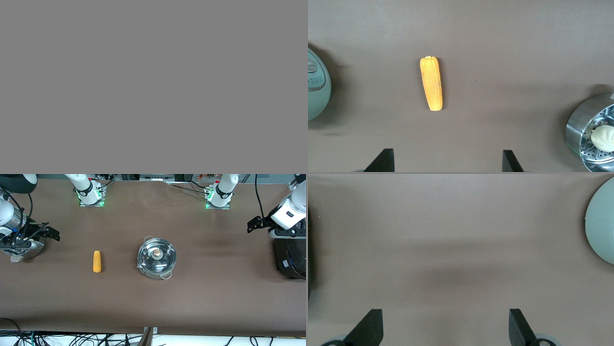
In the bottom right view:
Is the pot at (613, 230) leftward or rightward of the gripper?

right

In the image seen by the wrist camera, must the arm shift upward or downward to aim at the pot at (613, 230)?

up

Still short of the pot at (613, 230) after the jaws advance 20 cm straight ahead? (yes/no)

Yes

